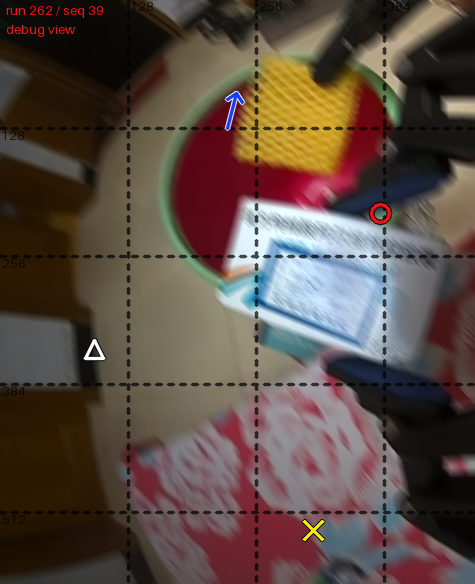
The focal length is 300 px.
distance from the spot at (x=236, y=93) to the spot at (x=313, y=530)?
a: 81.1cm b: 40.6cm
b
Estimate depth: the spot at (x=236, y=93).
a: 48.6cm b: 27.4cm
b
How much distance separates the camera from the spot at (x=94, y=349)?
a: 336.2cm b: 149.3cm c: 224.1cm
b
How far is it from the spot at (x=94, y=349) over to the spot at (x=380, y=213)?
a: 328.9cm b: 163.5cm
b
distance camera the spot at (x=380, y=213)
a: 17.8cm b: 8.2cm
a
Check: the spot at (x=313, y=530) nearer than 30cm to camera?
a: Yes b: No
a
